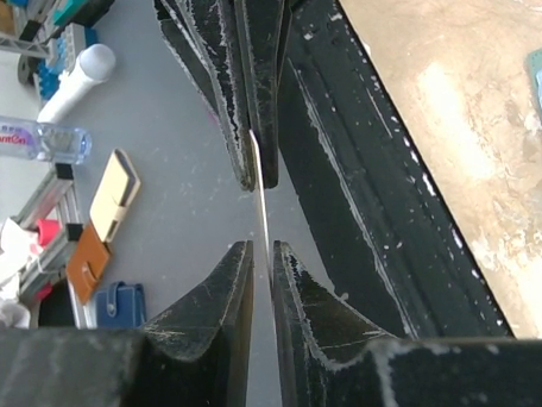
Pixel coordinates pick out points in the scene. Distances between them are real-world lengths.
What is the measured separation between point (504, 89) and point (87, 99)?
605mm

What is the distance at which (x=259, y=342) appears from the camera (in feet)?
1.443

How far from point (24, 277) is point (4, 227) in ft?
0.357

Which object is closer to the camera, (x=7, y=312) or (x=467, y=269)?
(x=467, y=269)

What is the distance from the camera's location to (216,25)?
132 mm

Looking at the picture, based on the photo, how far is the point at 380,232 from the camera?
360mm

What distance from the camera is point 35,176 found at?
250.2 cm

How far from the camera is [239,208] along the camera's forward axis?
18.42 inches

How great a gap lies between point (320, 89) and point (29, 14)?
3.151 ft

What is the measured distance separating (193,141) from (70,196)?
32.7 centimetres

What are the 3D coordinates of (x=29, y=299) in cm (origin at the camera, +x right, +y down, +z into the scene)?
(-43.8, 17.3, 83.8)

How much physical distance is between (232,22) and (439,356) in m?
0.120

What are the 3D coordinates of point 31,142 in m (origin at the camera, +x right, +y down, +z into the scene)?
(-0.336, -0.086, 0.645)

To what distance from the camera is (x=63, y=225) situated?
70.3 centimetres

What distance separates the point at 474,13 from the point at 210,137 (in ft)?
0.925

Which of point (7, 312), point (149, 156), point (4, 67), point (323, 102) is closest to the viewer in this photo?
point (323, 102)

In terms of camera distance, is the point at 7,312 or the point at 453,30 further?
the point at 7,312

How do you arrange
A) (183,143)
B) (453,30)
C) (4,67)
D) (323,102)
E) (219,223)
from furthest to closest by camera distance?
1. (4,67)
2. (183,143)
3. (219,223)
4. (323,102)
5. (453,30)

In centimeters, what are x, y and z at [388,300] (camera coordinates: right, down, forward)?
(8.7, 7.2, 35.2)

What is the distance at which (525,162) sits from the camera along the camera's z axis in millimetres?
295

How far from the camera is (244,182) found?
0.511 feet

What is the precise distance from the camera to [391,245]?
35.4cm

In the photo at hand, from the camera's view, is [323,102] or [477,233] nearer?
[477,233]
